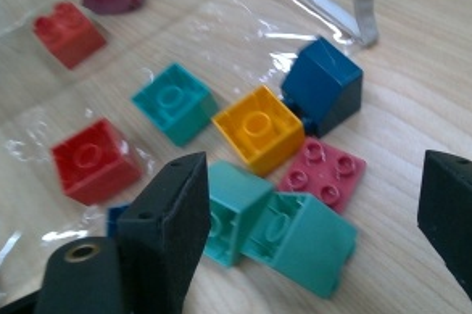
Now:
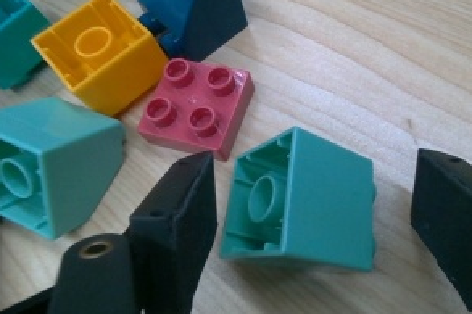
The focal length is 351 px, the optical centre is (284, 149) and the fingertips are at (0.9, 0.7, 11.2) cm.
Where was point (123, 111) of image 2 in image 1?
[268, 173]
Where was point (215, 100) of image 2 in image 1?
[338, 180]
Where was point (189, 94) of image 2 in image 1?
[319, 170]
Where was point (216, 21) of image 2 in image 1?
[341, 111]
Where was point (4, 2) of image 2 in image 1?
[185, 84]
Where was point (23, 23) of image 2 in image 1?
[202, 103]
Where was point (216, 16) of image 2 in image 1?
[343, 108]
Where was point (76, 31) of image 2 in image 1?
[244, 114]
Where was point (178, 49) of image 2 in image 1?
[311, 128]
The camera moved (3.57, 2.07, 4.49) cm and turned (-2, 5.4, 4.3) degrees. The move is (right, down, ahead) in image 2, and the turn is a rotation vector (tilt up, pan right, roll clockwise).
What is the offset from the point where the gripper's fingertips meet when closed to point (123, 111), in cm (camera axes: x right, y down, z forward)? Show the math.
In image 1: (268, 173)
Lens distortion: small
Without the rotation = (268, 173) rotated by (2, -5.4, -4.3) degrees = (236, 163)
Parallax in x = 236 - 123 = 113 px
Pixels from centre = 236 - 284 = -48 px
Depth = (focal length × move right - pixels from centre × move ahead) / parallax = (351 × 3.57 - (-48) × 4.49) / 113 = (1253.07 - (-215.52)) / 113 = 1468.59 / 113 = 13.0 cm
Right of the camera = (x - centre x) × depth / focal length = (123 - 284) × 13.0 / 351 = -6.0 cm
Down from the camera = (y - centre y) × depth / focal length = (111 - 149) × 13.0 / 351 = -1.4 cm
Offset = (right, down, depth) - fingertips = (-6.0, -1.4, 13.0) - (0.9, 0.7, 11.2) = (-6.9, -2.1, 1.8) cm
Between the fingers? no
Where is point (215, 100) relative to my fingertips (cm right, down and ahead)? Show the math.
In image 1: (338, 180)
Lens distortion: small
Without the rotation = (338, 180) rotated by (2, -5.4, -4.3) degrees = (306, 165)
Parallax in x = 306 - 215 = 91 px
Pixels from centre = 306 - 284 = 22 px
Depth = (focal length × move right - pixels from centre × move ahead) / parallax = (351 × 3.57 - 22 × 4.49) / 91 = (1253.07 - 98.78) / 91 = 1154.29 / 91 = 12.7 cm
Right of the camera = (x - centre x) × depth / focal length = (215 - 284) × 12.7 / 351 = -2.5 cm
Down from the camera = (y - centre y) × depth / focal length = (100 - 149) × 12.7 / 351 = -1.8 cm
Offset = (right, down, depth) - fingertips = (-2.5, -1.8, 12.7) - (0.9, 0.7, 11.2) = (-3.4, -2.5, 1.5) cm
Between the fingers? no
